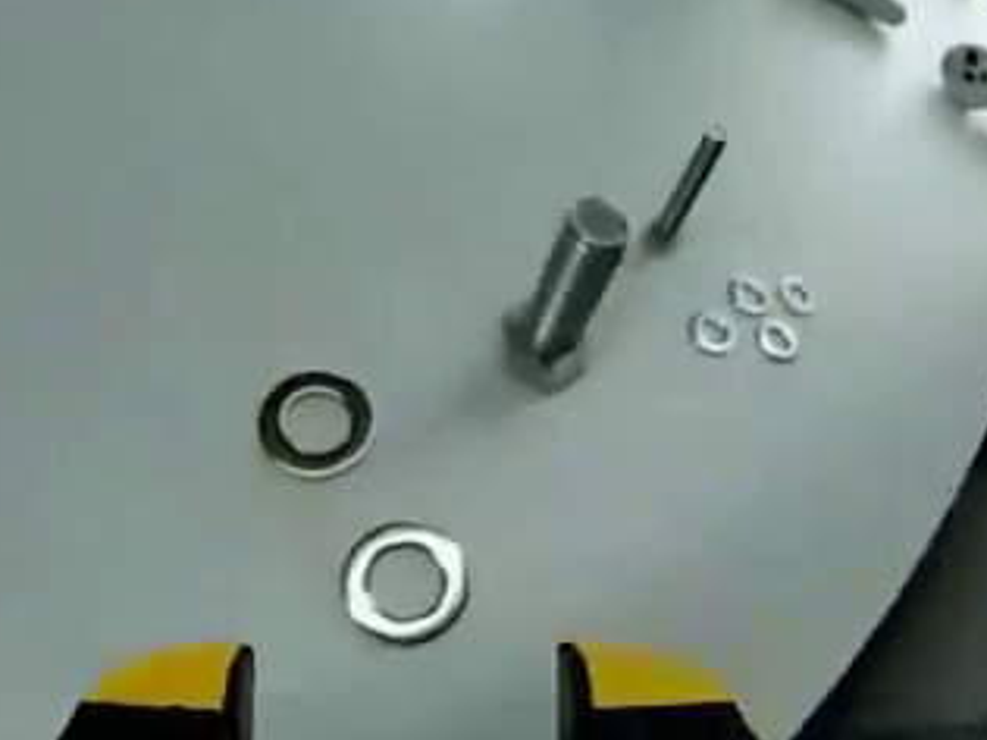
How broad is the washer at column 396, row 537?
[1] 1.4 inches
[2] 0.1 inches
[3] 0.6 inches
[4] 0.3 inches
1
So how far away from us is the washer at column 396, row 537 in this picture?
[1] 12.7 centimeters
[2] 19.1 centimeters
2
